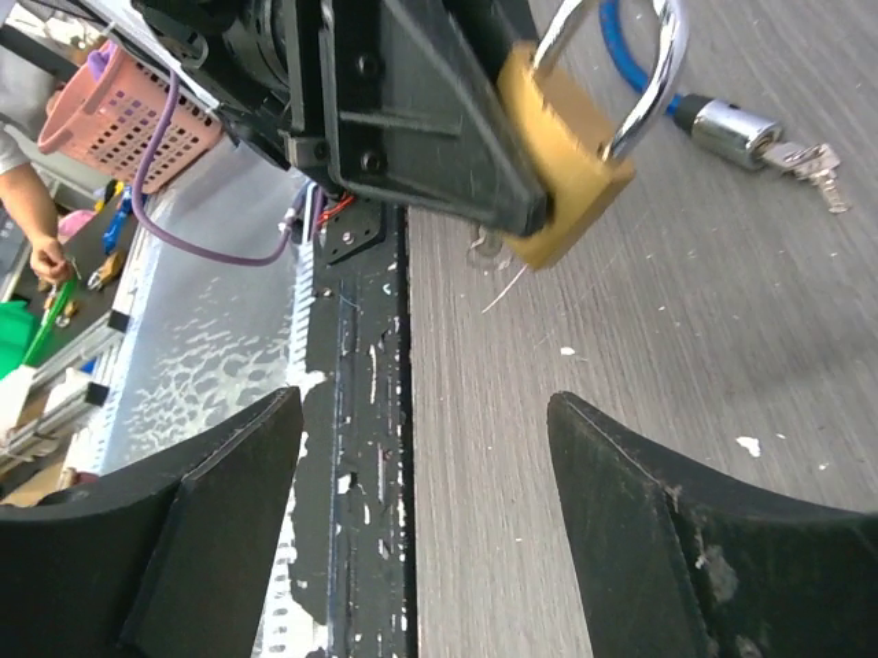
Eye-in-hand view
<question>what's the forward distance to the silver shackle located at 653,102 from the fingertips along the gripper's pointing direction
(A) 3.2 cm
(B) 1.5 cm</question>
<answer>(A)</answer>
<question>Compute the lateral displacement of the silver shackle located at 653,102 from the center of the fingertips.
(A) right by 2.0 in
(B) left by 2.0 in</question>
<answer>(A)</answer>
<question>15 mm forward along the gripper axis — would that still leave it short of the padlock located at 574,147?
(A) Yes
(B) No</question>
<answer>(A)</answer>
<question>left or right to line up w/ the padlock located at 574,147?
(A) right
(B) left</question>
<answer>(A)</answer>
